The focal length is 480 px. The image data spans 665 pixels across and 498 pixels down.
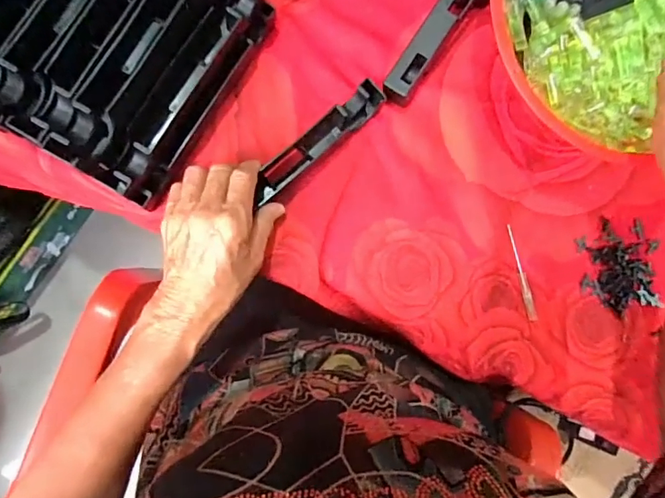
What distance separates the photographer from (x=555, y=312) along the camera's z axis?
447mm

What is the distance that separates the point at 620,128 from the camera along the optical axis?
39.7cm

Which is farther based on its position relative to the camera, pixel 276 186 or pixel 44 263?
pixel 44 263

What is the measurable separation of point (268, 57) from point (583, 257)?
0.345 meters

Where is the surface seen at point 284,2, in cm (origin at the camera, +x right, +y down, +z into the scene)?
(-4.2, -21.7, 42.3)

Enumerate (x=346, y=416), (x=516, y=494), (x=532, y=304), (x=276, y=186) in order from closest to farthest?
(x=516, y=494) < (x=346, y=416) < (x=276, y=186) < (x=532, y=304)

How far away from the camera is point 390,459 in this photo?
0.852ft

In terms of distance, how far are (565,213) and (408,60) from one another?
211 mm

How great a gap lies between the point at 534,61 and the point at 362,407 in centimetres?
31.8

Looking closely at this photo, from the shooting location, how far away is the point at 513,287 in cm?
44.5

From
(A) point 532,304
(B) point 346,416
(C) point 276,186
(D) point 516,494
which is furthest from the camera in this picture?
(A) point 532,304

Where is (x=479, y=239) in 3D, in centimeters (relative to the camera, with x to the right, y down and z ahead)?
(13.1, -0.9, 43.1)

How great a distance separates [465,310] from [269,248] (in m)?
0.183

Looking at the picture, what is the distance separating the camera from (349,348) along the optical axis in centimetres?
42.2

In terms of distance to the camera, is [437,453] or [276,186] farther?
[276,186]

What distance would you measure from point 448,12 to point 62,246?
773 mm

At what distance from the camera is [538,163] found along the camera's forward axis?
17.68 inches

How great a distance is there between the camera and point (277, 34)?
0.419 metres

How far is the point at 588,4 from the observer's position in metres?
0.411

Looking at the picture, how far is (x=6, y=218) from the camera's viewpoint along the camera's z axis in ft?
2.701

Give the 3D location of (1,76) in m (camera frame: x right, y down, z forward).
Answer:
(-0.219, -0.114, 0.318)

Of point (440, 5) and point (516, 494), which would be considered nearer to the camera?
point (516, 494)

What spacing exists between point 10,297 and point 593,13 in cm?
92.4
